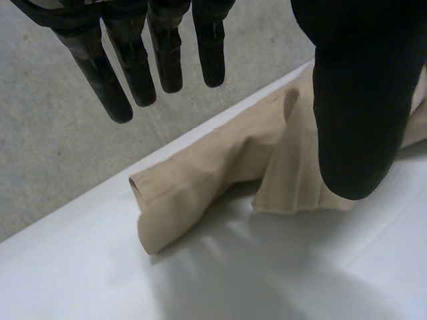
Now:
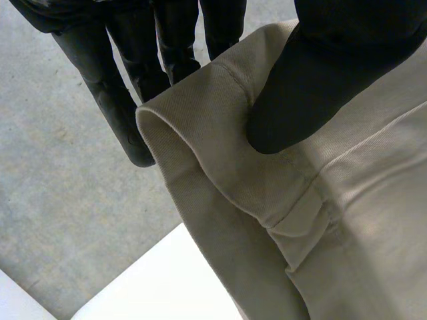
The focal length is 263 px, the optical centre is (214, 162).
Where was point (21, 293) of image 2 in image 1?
out of view
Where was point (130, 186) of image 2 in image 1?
[37, 114]
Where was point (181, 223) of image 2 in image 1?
[109, 178]
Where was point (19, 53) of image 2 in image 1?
out of view
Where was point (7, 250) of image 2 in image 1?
out of view
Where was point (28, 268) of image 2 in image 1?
out of view
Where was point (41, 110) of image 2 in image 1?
out of view
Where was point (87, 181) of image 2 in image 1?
out of view
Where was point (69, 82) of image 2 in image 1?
out of view
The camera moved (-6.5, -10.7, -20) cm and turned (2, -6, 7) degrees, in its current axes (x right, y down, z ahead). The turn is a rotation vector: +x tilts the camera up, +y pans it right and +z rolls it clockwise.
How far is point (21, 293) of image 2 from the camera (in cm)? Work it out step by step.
Match in image 1: out of view, so can't triangulate
Depth by eye ≈ 65.1 cm
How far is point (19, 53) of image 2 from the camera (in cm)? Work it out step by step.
Match in image 1: out of view, so can't triangulate
Depth by eye ≈ 64.6 cm
